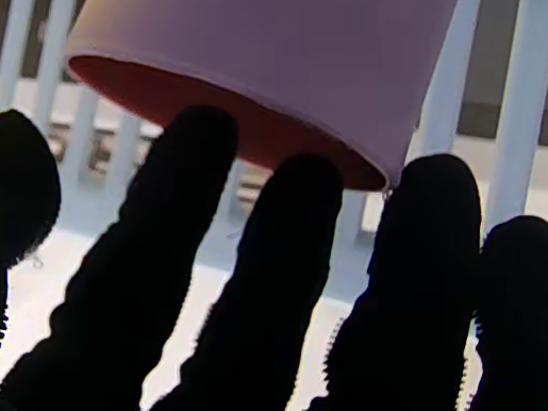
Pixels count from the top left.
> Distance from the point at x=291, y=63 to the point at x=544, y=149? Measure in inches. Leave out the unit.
12.0
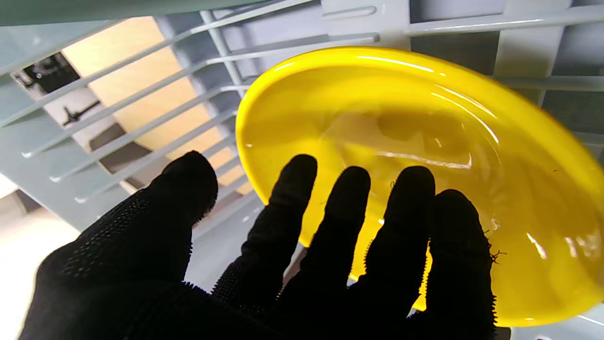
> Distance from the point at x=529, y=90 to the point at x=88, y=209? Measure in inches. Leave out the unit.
10.2
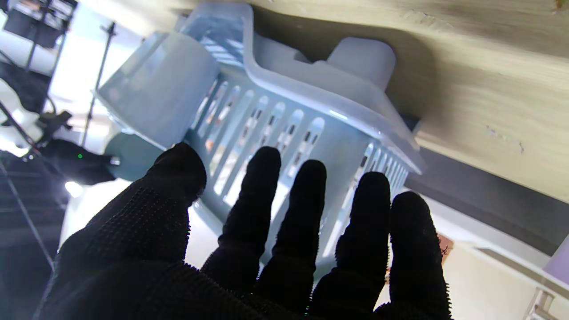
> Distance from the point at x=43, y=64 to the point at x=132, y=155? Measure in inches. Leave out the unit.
135.3
